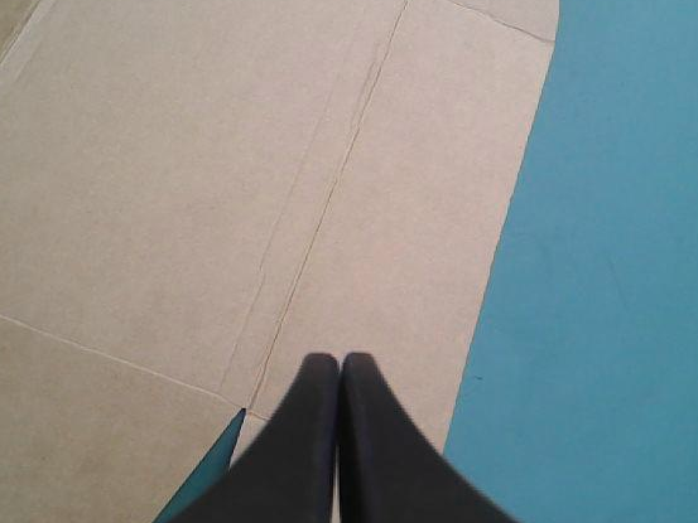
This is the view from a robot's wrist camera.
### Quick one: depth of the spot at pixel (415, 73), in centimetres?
37 cm from the camera.

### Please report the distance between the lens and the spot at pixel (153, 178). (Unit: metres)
That's 0.32 m.

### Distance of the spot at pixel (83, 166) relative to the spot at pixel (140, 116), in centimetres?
Around 4 cm.

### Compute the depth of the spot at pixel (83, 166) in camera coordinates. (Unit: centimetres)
The spot at pixel (83, 166) sits about 32 cm away.

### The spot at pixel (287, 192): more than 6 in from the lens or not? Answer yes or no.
Yes

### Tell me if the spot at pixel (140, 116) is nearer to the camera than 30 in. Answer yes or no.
Yes

